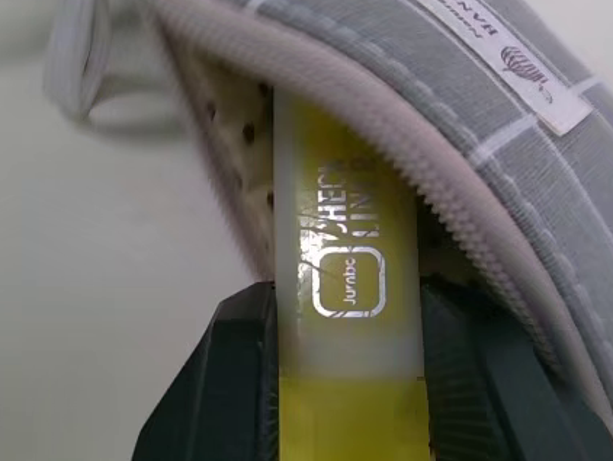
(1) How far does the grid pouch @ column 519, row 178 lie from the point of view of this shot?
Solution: 0.077 metres.
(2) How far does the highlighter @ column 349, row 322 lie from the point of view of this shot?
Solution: 0.090 metres.
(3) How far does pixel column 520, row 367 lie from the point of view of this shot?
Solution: 0.070 metres.
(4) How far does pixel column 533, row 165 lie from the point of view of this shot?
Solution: 0.083 metres.
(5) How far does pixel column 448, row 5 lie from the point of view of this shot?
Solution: 0.098 metres.
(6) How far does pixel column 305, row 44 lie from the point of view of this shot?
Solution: 0.078 metres.
